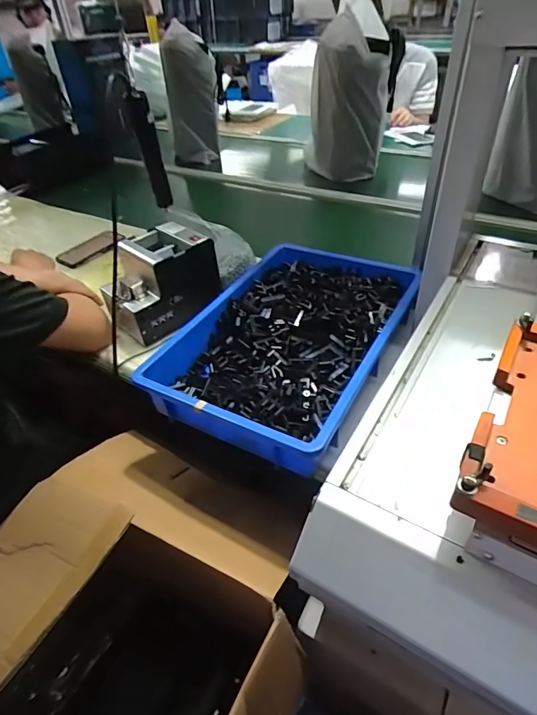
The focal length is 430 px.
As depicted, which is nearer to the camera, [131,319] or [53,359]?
[131,319]

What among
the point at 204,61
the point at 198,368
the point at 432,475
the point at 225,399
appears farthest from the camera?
the point at 204,61

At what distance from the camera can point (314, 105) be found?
135.9 centimetres

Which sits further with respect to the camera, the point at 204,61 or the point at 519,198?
the point at 204,61

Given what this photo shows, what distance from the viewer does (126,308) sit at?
0.776 metres

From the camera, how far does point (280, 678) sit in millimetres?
494

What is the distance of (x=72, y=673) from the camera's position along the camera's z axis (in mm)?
696

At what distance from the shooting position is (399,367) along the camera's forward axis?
18.57 inches

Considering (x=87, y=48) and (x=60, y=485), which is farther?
(x=87, y=48)

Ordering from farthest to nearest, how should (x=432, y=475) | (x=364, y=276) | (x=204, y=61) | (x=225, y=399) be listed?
(x=204, y=61) > (x=364, y=276) > (x=225, y=399) > (x=432, y=475)

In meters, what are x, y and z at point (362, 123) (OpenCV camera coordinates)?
(0.273, -0.678, 1.250)

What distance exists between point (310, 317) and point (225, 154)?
56.22 inches

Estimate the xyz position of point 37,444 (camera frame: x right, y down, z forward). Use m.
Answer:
(-0.645, 0.242, 1.203)

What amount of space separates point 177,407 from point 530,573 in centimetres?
44.7

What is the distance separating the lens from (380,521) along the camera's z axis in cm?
34.8

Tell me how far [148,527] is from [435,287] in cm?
50.3

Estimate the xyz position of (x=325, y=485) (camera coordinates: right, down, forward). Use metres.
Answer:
(0.049, 0.110, 0.370)

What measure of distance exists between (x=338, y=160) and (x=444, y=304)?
97.8 cm

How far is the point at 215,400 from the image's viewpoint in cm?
61.9

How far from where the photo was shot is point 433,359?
47.8 cm

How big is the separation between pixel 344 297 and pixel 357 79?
2.545 feet

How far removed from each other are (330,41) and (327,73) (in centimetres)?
8.8

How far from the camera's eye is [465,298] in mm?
552
